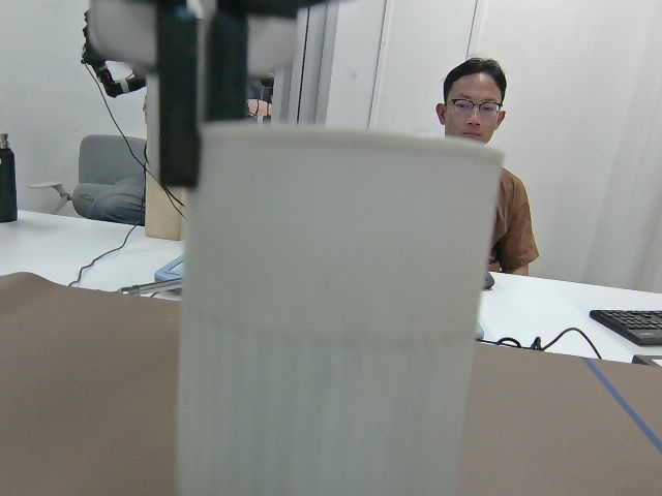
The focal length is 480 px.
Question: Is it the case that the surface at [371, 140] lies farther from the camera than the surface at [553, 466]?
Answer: no

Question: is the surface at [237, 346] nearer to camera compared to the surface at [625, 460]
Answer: yes

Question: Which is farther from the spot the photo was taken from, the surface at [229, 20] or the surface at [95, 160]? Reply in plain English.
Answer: Looking at the surface at [229, 20] and the surface at [95, 160], the one further back is the surface at [95, 160].

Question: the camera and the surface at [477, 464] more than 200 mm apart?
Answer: yes

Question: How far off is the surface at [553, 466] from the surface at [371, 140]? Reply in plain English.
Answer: The surface at [371, 140] and the surface at [553, 466] are 382 mm apart.

